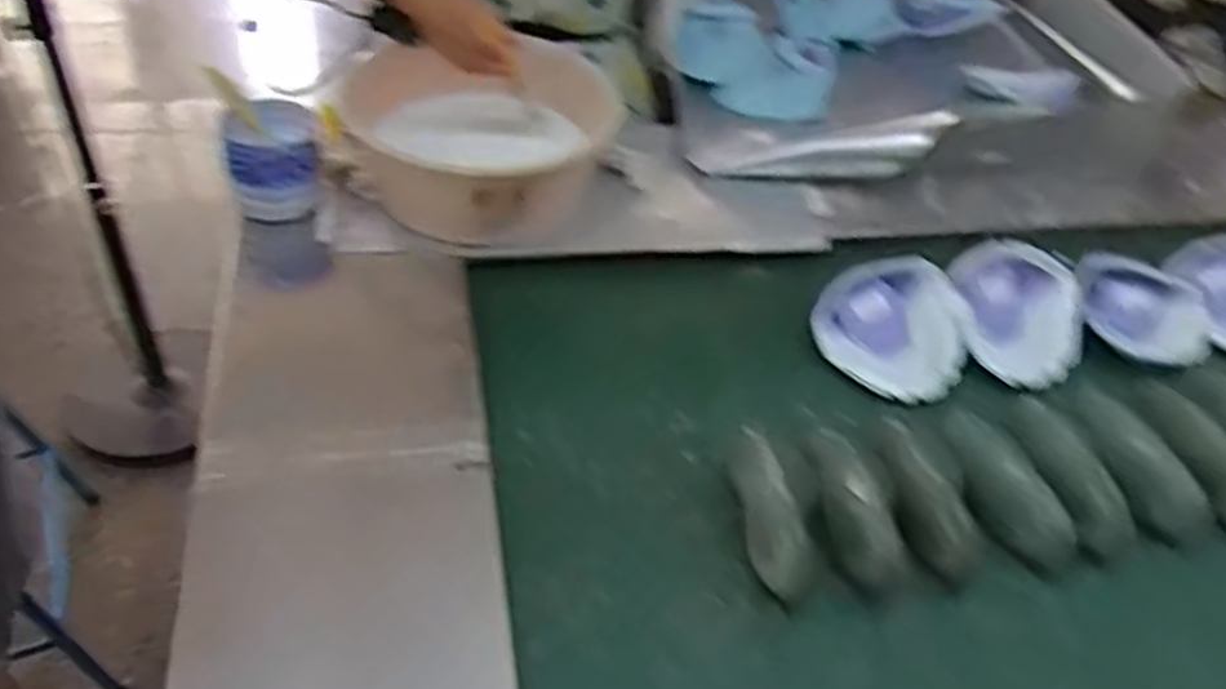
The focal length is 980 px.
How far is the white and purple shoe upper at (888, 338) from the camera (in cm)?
107.0
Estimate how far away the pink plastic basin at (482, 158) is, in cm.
111.4
